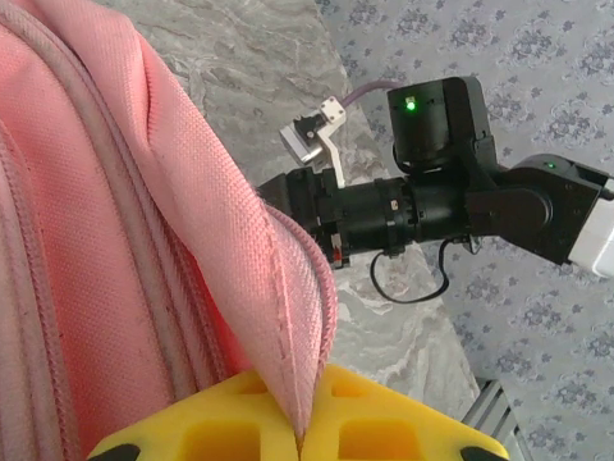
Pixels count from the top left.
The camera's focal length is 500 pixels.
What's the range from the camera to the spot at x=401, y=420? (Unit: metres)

0.072 metres

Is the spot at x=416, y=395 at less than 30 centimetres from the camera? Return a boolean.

false

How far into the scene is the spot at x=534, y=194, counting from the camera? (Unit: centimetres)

33.2 centimetres

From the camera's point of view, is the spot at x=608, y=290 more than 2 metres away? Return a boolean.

false

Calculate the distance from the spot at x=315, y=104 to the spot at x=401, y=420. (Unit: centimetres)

60.1 centimetres

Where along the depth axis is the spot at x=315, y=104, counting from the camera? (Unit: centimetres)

64.2 centimetres

